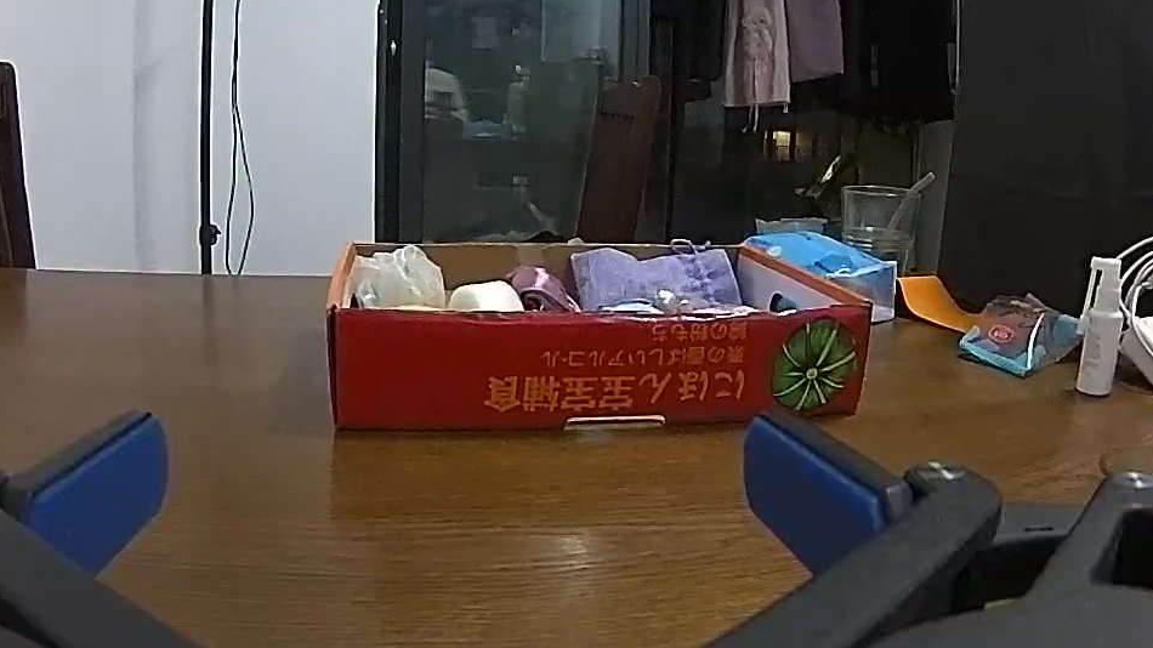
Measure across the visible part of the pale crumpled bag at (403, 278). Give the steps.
Actual span ≈ 6.2 cm
Opposite edges: (348, 278), (443, 278)
Apparent span = 443 − 348 = 95 px
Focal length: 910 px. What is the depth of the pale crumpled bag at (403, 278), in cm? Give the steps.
Depth = focal length × actual span ÷ apparent span = 910 × 6.2 ÷ 95 = 59.4 cm
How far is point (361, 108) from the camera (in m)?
2.09
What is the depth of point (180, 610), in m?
0.29
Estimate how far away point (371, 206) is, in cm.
211.8
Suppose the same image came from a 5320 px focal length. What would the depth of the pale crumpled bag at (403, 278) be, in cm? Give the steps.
Depth = focal length × actual span ÷ apparent span = 5320 × 6.2 ÷ 95 = 347.2 cm
